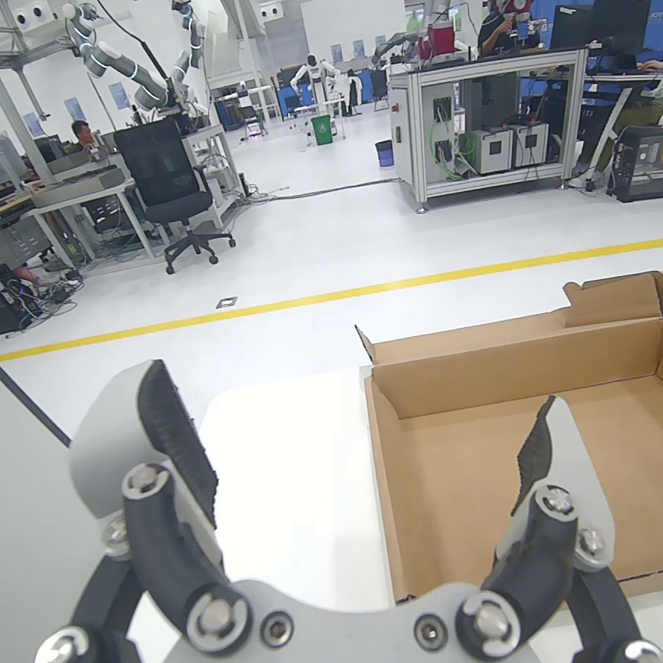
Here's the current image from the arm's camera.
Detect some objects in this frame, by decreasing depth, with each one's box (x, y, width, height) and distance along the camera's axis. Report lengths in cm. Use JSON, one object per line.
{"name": "white desk", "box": [292, 98, 54, 49], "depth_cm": 582.4}
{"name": "green trash bin", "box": [312, 115, 21, 31], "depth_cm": 540.4}
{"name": "blue trash bin", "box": [375, 140, 19, 28], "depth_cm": 401.0}
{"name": "black computer monitor", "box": [34, 135, 30, 28], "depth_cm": 377.4}
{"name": "black office chair", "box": [115, 118, 121, 156], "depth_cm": 279.7}
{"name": "black computer monitor", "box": [549, 5, 45, 44], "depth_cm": 250.4}

